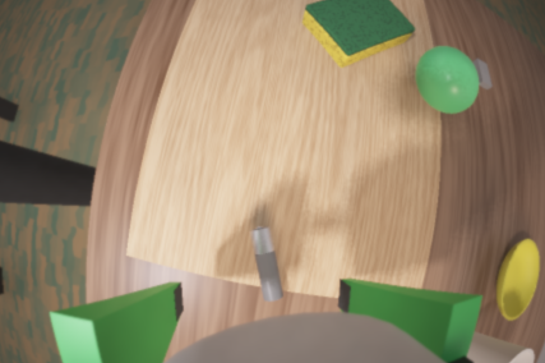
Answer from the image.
[request] Where does the sponge at (356,24) sit laterally compared with the fingertips?
a) right: 7.8 cm
b) left: 7.8 cm
[reply] a
[request] Along the gripper's forward direction, how far do the fingertips have left to the bowl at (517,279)?
a) 7.7 cm
b) 1.9 cm
c) 3.8 cm
d) 15.7 cm
[reply] b
[request] how far do I still have to push forward to be even with the block at (483,73)
[reply] 2.1 cm
[request] Give the depth of the battery relative to the camera.
a) 32.4 cm
b) 16.4 cm
[reply] b
[request] Compute the x-y correction (tool frame, no approach) needed to point the gripper at the block at (483,73).
a) left: 24.6 cm / up: 19.6 cm
b) right: 24.6 cm / down: 19.6 cm
c) left: 24.6 cm / down: 19.6 cm
d) right: 24.6 cm / up: 19.6 cm
[reply] d
[request] tool tip to the ball, distance please
a) 19.9 cm
b) 31.8 cm
c) 50.9 cm
d) 12.4 cm
[reply] a
